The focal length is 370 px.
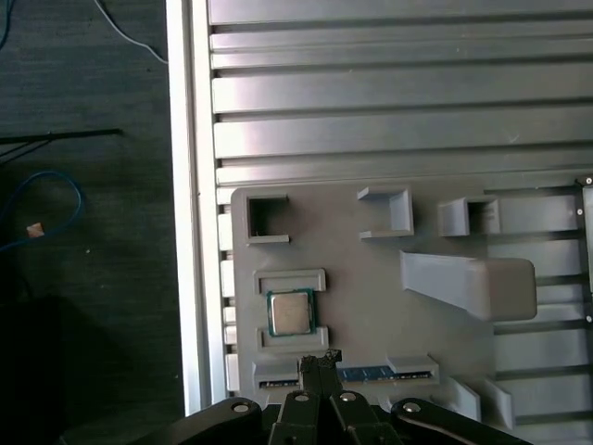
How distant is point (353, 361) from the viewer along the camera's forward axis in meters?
0.309

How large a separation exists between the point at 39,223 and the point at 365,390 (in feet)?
4.014

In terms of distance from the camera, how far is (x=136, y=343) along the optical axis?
1134 mm

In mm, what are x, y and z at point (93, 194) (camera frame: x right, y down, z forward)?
(-644, -106, 1161)

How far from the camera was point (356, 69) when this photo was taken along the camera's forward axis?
32.5 centimetres

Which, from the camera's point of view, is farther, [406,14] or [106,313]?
[106,313]

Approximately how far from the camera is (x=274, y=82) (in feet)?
1.060

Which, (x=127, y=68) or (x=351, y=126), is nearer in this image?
(x=351, y=126)

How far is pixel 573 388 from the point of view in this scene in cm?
31.9

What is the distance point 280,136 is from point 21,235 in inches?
47.01

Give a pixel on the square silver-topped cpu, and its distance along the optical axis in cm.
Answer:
[290, 311], 29.5 cm

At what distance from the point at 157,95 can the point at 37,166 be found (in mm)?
446

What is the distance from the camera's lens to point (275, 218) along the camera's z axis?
31.2cm

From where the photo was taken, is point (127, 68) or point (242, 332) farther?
point (127, 68)

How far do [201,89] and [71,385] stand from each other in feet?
3.867

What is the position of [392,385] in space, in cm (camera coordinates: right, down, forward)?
(8.2, 13.3, 30.8)

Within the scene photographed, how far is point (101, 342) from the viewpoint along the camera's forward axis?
1.133m

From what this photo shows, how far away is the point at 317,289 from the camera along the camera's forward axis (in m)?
0.300
